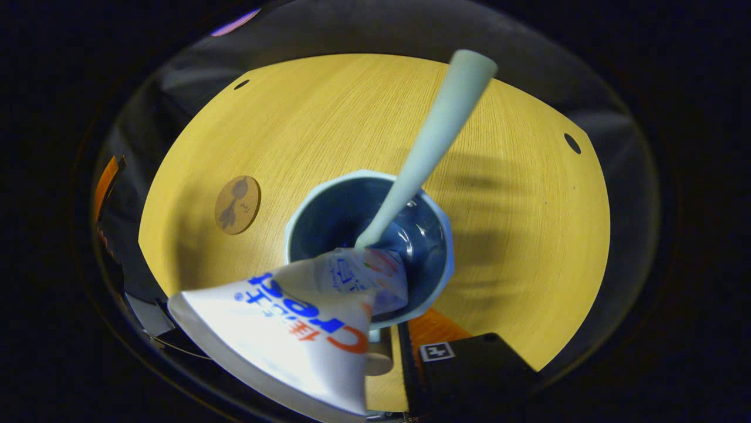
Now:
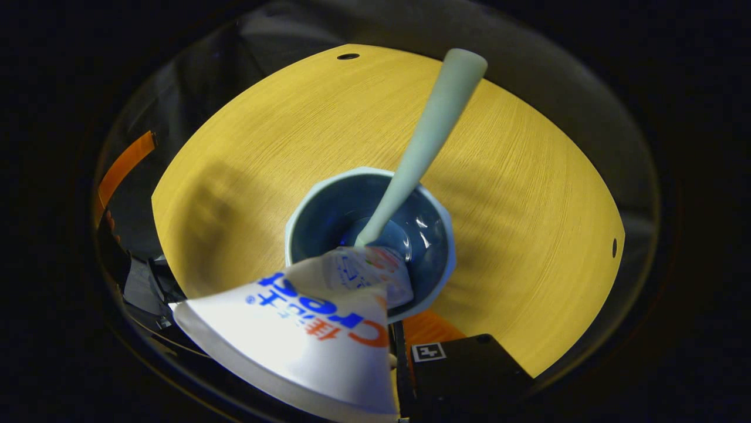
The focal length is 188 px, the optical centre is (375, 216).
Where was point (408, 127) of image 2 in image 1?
[258, 118]
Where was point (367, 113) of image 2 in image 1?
[237, 122]
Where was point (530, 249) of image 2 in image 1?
[383, 156]
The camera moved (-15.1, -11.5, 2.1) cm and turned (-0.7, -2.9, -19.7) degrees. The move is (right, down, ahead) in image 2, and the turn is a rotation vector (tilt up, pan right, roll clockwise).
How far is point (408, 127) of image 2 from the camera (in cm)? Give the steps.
Match in image 1: (258, 118)
Lens distortion: too large to triangulate
Depth by eye ≈ 21.1 cm
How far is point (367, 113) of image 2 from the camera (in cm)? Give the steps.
Match in image 1: (237, 122)
Lens distortion: too large to triangulate
Depth by eye ≈ 21.8 cm
